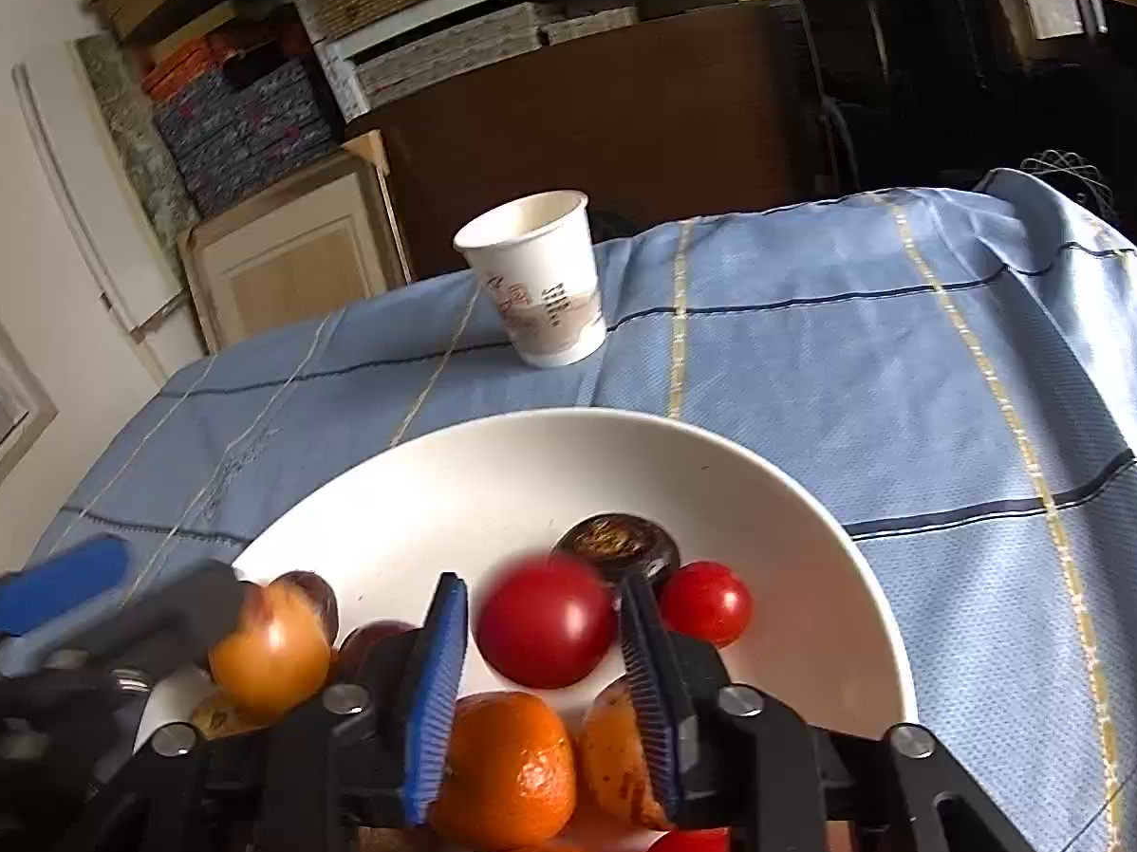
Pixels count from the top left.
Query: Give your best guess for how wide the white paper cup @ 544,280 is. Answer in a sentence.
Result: The span of the white paper cup @ 544,280 from edge to edge is 61 mm.
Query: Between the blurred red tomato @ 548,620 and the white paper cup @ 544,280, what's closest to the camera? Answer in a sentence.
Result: The blurred red tomato @ 548,620 and the white paper cup @ 544,280 differ in depth, and the closer of them is the blurred red tomato.
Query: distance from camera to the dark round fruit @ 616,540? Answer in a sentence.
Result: The dark round fruit @ 616,540 appears at a camera distance of 186 mm.
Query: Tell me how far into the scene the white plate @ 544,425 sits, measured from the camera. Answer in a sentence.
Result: The distance from the camera to the white plate @ 544,425 is 235 mm.
